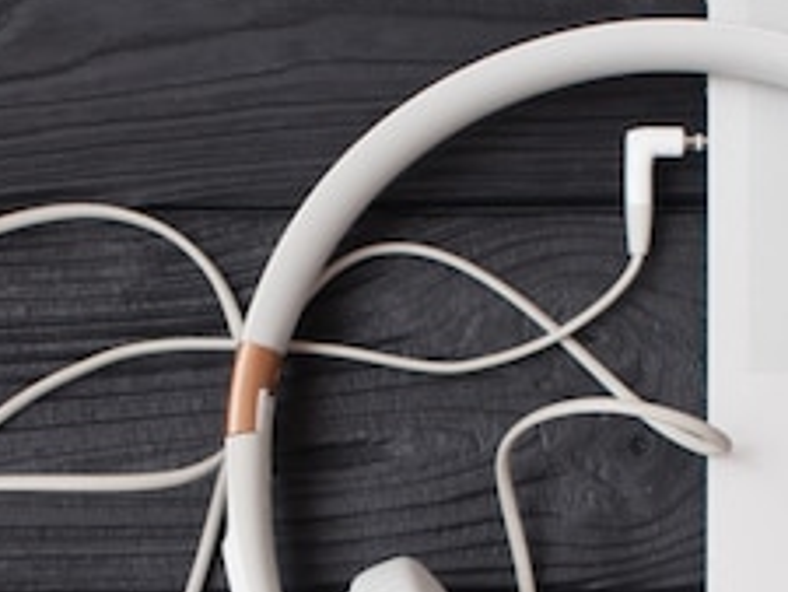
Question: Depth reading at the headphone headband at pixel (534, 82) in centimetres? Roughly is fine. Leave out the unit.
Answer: 60

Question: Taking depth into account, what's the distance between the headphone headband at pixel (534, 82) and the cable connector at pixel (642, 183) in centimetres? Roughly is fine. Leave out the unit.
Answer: 4

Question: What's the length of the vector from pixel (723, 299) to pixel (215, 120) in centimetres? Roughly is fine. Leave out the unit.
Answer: 12

